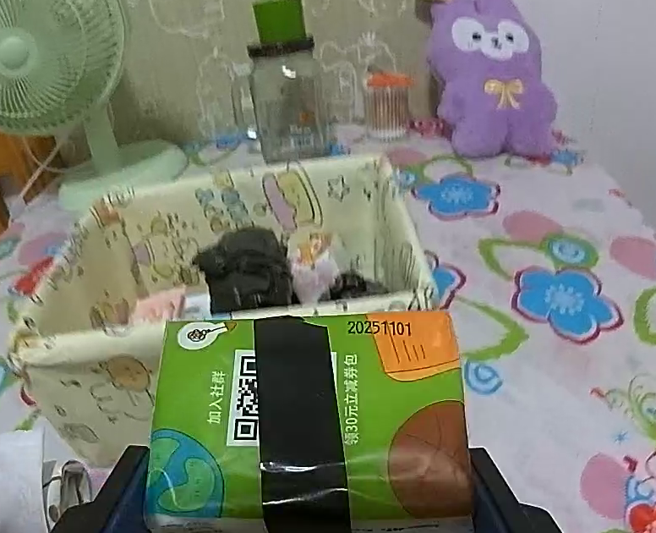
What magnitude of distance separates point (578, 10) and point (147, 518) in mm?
723

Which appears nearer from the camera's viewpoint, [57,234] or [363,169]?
[363,169]

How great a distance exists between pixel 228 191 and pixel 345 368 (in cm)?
23.1

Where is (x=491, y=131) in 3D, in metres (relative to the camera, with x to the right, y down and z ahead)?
(0.174, -0.146, 0.524)

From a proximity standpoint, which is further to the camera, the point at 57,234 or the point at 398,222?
the point at 57,234

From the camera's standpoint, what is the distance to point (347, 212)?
0.333 metres

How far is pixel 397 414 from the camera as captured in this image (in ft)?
0.350

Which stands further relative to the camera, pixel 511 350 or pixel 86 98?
pixel 86 98

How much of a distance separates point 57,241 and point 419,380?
1.638ft

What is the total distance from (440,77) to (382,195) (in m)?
0.332

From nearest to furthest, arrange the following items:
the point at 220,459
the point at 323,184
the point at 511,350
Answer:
1. the point at 220,459
2. the point at 511,350
3. the point at 323,184

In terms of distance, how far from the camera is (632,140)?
66.4 centimetres

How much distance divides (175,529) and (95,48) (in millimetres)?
473

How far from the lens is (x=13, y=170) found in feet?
2.217

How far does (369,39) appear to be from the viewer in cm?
62.0

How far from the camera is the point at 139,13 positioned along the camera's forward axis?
0.600m

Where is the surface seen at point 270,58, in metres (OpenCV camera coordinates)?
(-0.057, -0.215, 0.506)

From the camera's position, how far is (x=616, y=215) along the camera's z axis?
16.74 inches

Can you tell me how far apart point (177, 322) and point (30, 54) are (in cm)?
43.6

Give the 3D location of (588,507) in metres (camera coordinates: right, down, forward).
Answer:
(0.127, 0.111, 0.207)

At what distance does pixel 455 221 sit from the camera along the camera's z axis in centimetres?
43.5

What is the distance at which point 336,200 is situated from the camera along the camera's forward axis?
1.082 feet

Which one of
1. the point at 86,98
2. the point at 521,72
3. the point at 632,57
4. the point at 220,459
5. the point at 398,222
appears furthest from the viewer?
the point at 632,57
